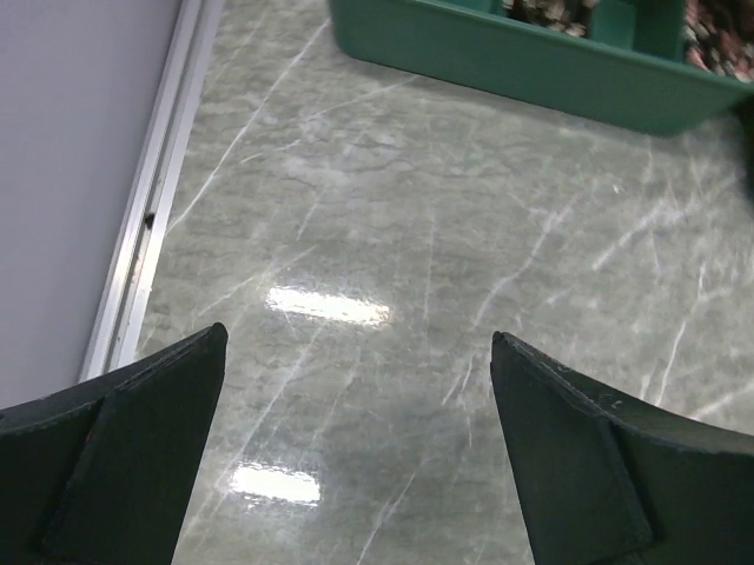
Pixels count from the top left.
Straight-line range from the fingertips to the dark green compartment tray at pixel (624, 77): 26.7 cm.
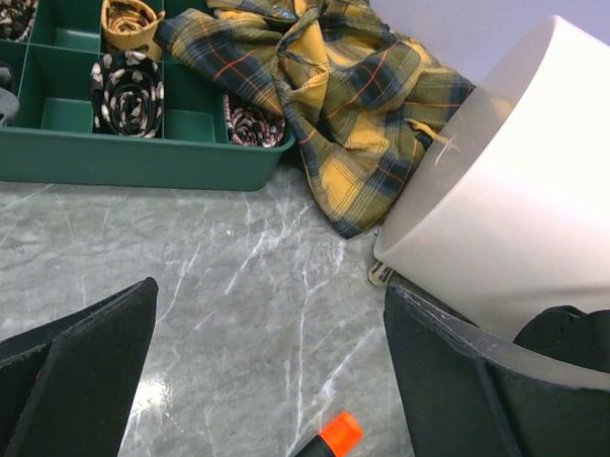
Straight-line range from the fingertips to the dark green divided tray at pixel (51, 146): 27.2 cm.
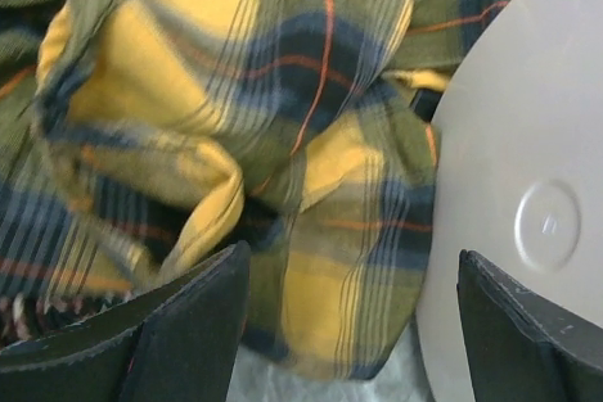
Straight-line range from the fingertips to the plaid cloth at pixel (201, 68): 9.5 cm.
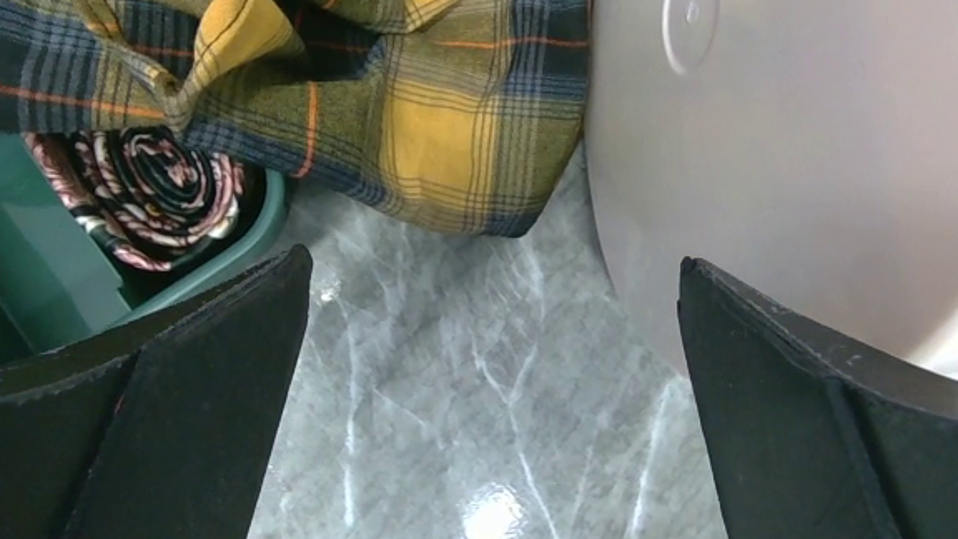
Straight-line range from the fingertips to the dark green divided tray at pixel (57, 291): 21.6 cm.
